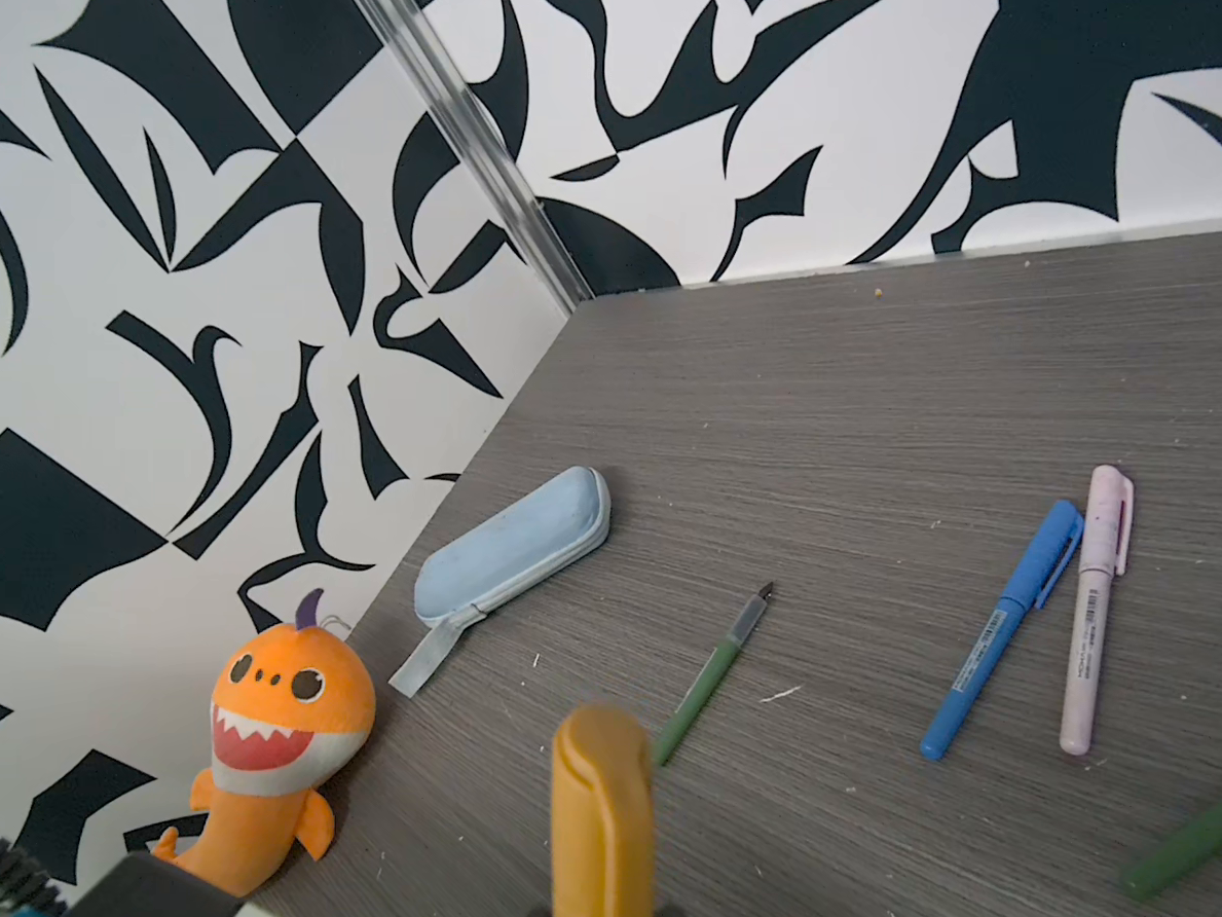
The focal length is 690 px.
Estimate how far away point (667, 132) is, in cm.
59.6
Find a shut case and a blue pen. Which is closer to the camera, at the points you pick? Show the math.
Shut case: pixel (516, 549), depth ≈ 52.8 cm
Blue pen: pixel (1003, 628), depth ≈ 32.5 cm
Compare the depths: 32.5 < 52.8
Closer: blue pen
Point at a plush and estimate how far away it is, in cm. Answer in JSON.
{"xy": [285, 734], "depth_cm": 49.1}
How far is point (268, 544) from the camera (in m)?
0.658
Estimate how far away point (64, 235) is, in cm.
51.9
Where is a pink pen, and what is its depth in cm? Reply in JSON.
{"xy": [1098, 606], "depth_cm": 30.7}
